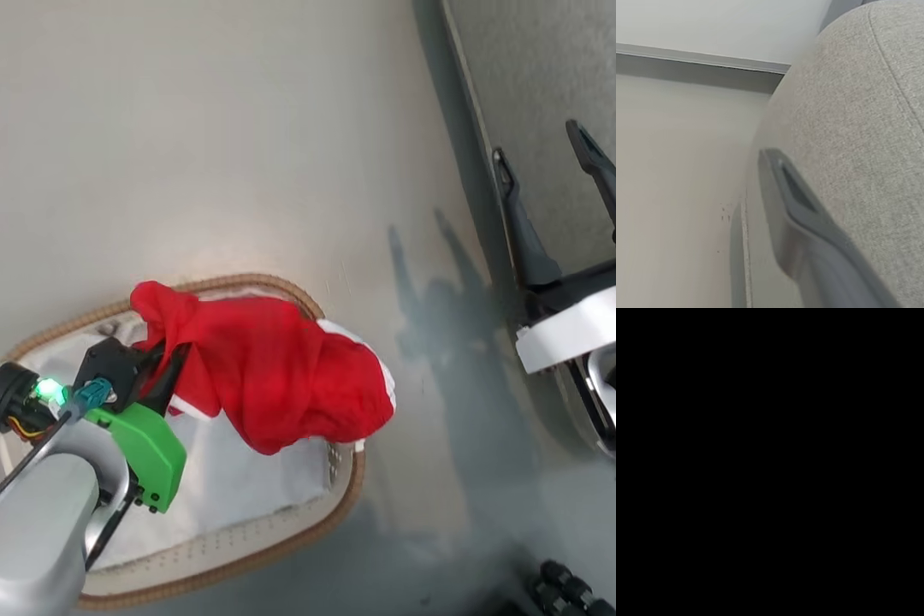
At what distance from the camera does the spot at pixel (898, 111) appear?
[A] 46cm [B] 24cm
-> [B] 24cm
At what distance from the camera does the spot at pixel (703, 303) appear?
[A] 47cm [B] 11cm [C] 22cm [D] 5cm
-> [A] 47cm
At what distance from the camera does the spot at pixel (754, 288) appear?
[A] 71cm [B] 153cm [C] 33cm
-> [C] 33cm
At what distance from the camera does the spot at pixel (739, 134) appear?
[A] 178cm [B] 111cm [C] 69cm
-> [C] 69cm
